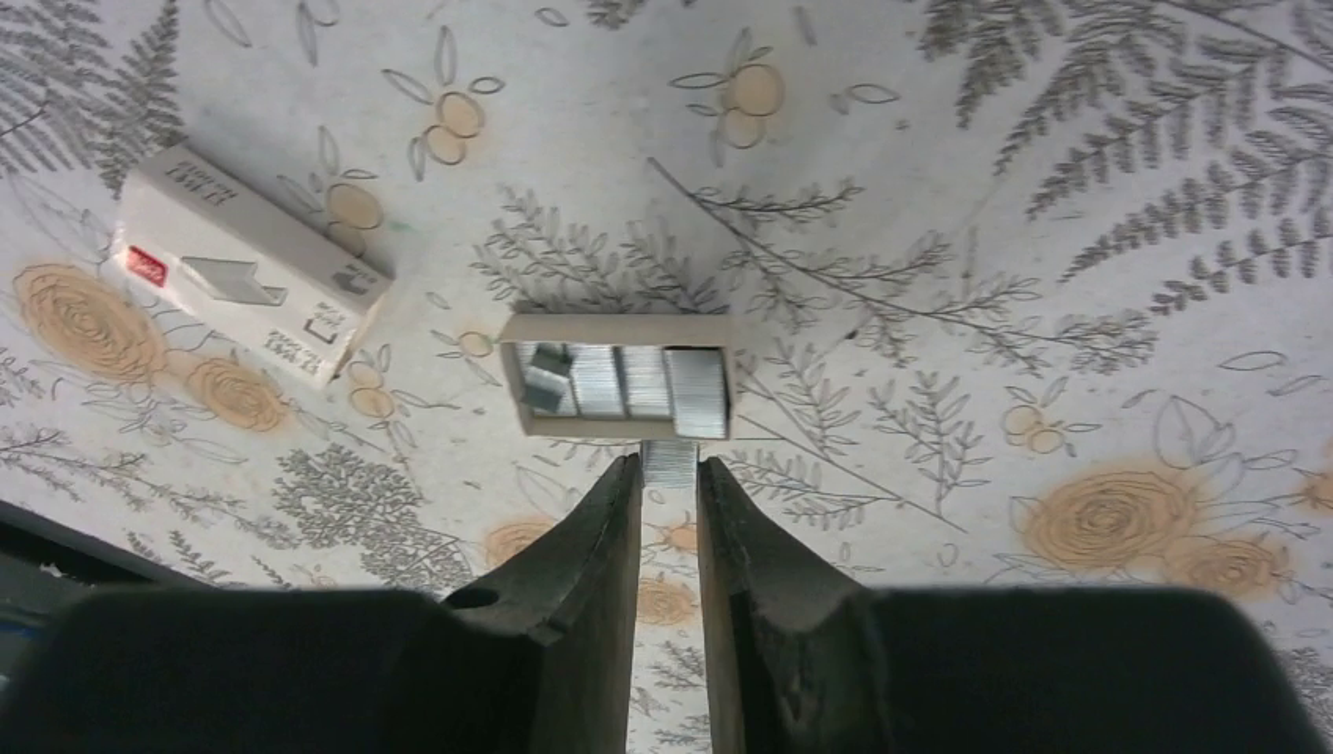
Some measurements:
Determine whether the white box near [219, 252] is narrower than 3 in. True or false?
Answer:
True
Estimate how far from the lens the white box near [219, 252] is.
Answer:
5.9 in
